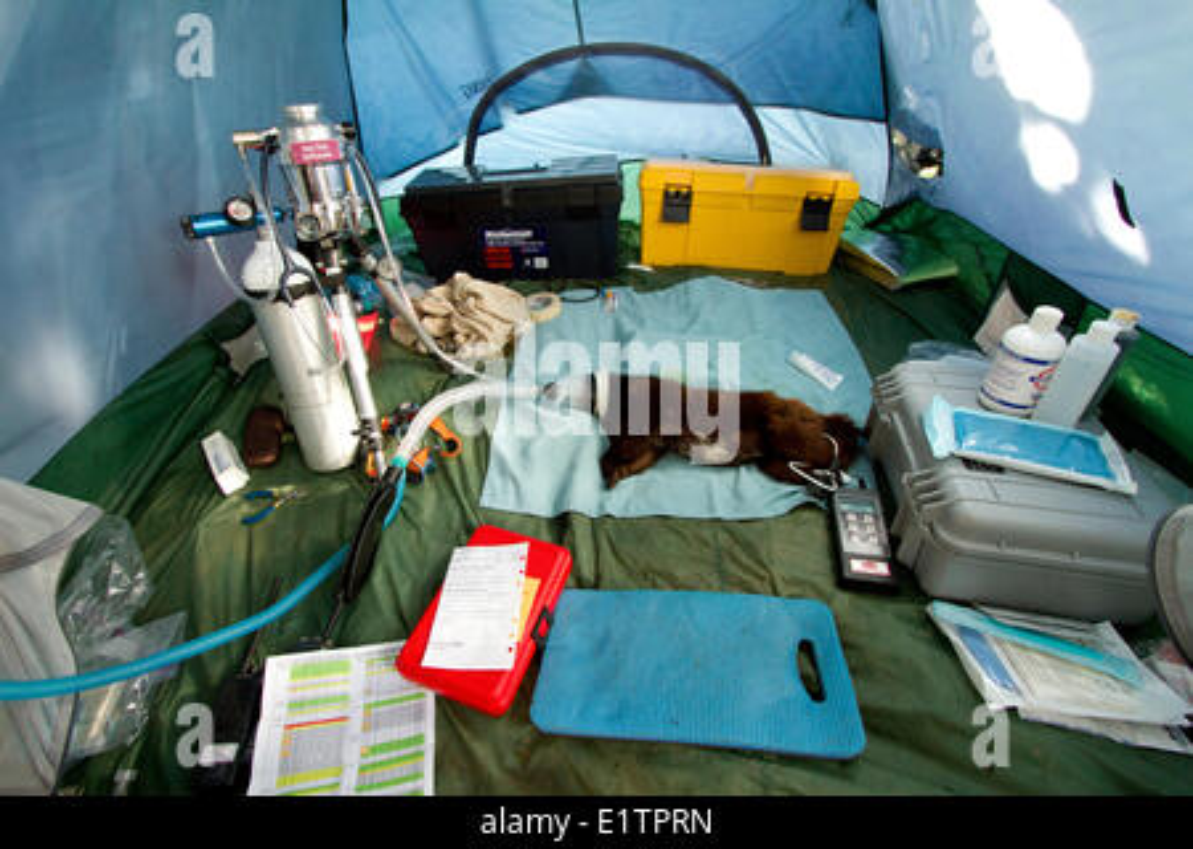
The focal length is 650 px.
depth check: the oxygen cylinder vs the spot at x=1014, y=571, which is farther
oxygen cylinder
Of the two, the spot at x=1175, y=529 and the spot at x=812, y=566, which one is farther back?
spot at x=812, y=566
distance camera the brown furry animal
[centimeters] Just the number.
124.8
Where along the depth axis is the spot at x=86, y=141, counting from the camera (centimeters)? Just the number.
113.6
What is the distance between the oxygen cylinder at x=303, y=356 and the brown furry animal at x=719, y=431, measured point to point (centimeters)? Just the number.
76.1
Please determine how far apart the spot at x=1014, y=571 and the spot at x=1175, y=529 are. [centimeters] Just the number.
19.6
